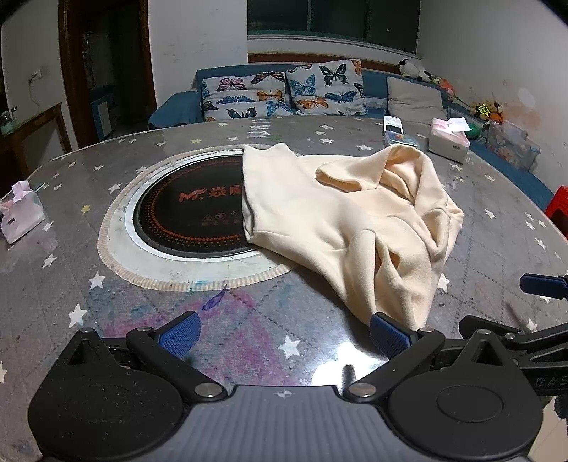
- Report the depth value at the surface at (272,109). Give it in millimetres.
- 1598 mm
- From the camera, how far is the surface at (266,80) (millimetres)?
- 1616 mm
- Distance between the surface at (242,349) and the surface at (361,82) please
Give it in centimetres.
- 216.8 cm
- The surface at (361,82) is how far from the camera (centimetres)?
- 171.3 cm
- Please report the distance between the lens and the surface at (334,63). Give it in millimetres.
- 1615 mm
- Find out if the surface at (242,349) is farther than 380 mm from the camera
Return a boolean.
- false
